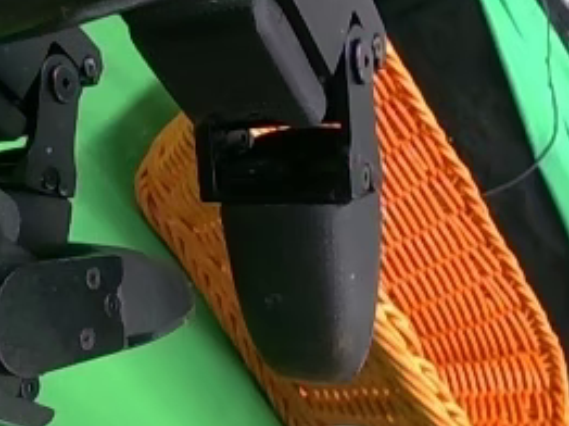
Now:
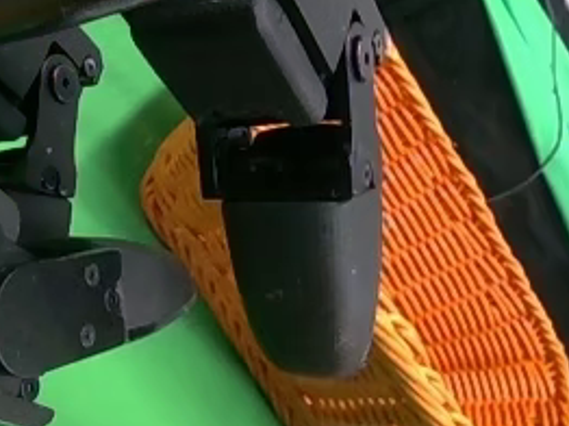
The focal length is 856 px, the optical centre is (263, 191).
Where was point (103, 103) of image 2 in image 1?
[98, 97]
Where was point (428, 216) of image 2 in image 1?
[422, 208]
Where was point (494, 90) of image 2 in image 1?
[489, 84]
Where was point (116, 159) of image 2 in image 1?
[111, 152]
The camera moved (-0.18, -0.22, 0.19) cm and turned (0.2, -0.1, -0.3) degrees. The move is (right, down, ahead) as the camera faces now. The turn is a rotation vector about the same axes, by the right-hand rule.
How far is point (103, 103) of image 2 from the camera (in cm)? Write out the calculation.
Same point in image 1: (98, 97)
Lens distortion: small
With the camera's turn undone = (98, 97) rotated by (-0.2, 0.1, 0.3) degrees = (100, 99)
Parallax in y = 99 − 103 = -4 px, too small to triangulate
Depth by eye ≈ 36.0 cm
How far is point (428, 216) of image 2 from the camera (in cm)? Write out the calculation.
Same point in image 1: (422, 208)
Lens distortion: small
With the camera's turn undone = (422, 208) rotated by (-0.2, 0.1, 0.3) degrees = (423, 212)
Parallax in x = 423 − 428 = -5 px, too small to triangulate
Depth by eye ≈ 47.8 cm
